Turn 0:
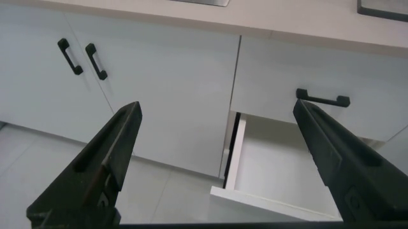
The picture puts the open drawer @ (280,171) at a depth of 62.3 centimeters.
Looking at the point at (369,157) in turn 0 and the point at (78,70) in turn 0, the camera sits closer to the point at (369,157) in turn 0.
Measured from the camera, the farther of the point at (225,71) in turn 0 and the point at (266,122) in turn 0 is the point at (266,122) in turn 0.
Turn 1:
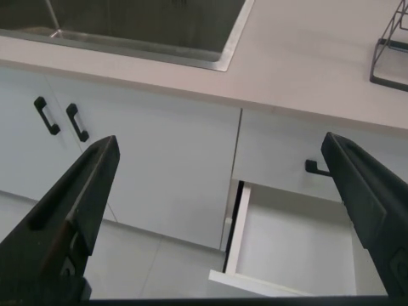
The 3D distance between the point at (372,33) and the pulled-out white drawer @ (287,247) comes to 56.2 centimeters.
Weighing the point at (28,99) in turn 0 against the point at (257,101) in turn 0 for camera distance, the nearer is the point at (257,101) in turn 0.
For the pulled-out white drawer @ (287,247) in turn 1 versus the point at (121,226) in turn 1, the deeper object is the point at (121,226) in turn 1.
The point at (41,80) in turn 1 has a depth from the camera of 51.1 centimeters.
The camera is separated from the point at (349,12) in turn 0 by 40.9 centimeters.
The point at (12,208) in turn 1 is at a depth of 109.7 centimeters.
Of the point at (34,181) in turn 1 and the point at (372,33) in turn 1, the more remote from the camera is the point at (34,181) in turn 1.
